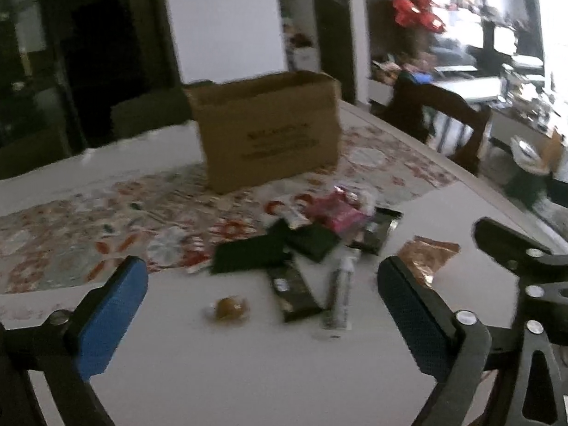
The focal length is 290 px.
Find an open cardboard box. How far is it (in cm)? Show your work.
Location: (268, 130)
Edge pixels: (199, 141), (338, 105)
Size in pixels = sqrt((338 - 199)^2 + (141 - 105)^2) = 144 px
Actual size: about 22.7 cm
Distance = focal length * actual size / size in pixels = 290 * 22.7 / 144 = 45.7 cm
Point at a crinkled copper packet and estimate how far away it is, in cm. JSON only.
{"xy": [428, 255], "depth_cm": 25.2}
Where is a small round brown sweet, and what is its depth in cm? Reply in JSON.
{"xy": [230, 308], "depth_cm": 26.1}
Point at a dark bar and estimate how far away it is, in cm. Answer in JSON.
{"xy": [293, 292], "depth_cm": 27.1}
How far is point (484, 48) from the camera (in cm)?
251.9
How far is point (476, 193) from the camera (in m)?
0.36
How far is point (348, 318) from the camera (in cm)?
24.4
